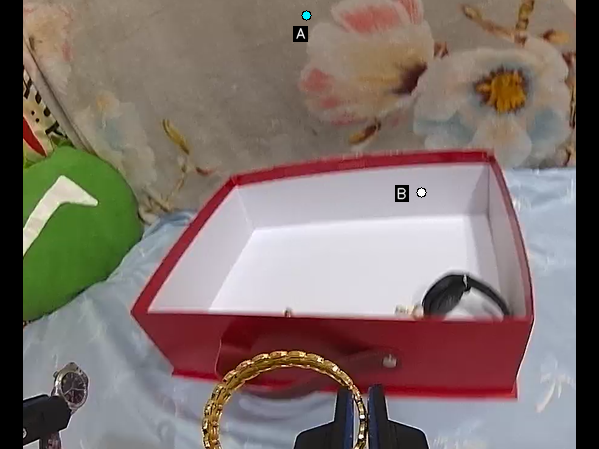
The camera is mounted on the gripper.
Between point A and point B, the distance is 261 millimetres.
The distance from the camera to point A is 413 millimetres.
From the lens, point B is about 428 millimetres away.
